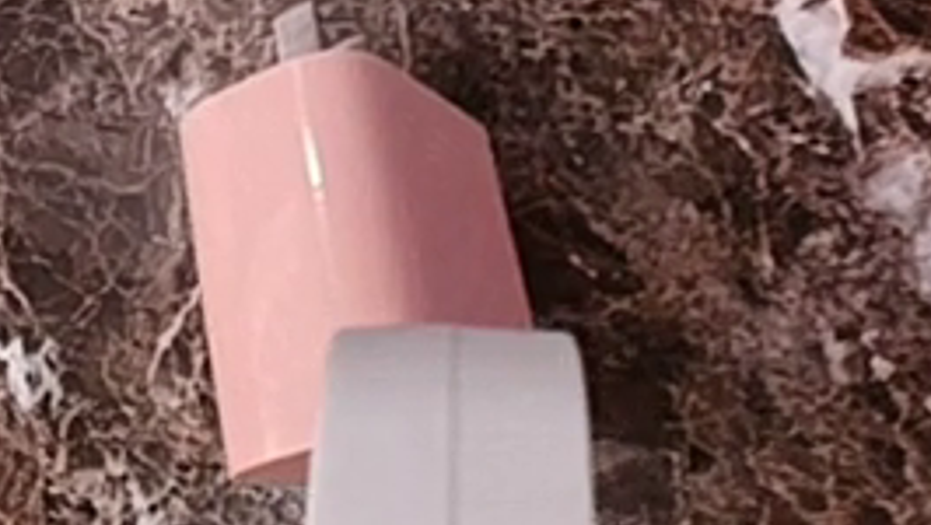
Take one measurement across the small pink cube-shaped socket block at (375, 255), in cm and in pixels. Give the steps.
Actual size ~ 3.5 cm
Edges: (200, 285), (507, 234)
Apparent size = sqrt((507 - 200)**2 + (285 - 234)**2) = 311 px
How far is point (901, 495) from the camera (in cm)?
13.0
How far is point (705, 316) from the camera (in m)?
0.14
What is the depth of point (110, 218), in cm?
18.9
